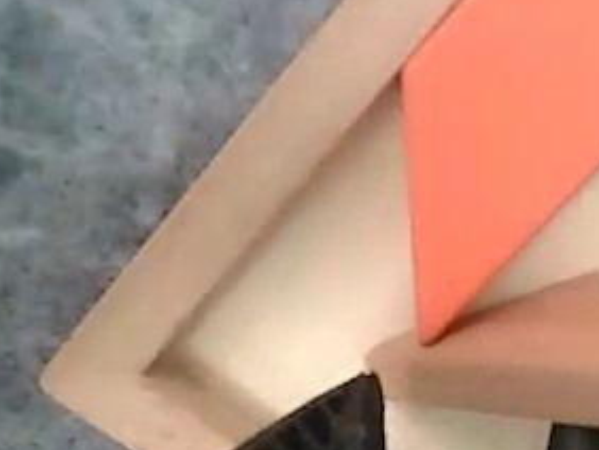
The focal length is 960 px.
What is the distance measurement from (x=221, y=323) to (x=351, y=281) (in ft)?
0.062

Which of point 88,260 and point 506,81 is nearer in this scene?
point 506,81

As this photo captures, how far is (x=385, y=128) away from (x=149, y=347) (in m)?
0.043

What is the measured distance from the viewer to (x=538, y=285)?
12.8 centimetres

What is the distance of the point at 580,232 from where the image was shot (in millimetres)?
125

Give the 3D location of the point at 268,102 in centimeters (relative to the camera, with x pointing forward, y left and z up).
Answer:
(12.0, 0.4, 1.5)

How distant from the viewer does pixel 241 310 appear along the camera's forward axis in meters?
0.134

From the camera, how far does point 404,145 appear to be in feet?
0.408

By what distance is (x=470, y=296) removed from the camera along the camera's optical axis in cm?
12.2

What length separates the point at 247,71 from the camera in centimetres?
12.5

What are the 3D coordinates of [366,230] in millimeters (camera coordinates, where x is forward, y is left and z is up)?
(128, -9, -1)

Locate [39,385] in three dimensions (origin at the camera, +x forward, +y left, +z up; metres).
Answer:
(0.141, 0.036, -0.023)

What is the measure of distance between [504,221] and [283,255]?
0.031 meters

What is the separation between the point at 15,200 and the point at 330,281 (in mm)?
42

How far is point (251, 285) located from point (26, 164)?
1.29 inches

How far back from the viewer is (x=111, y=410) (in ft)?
0.439

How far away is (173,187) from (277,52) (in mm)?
23

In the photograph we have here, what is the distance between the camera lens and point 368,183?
127 mm

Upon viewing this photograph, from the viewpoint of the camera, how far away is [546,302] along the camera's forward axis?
12.4 centimetres
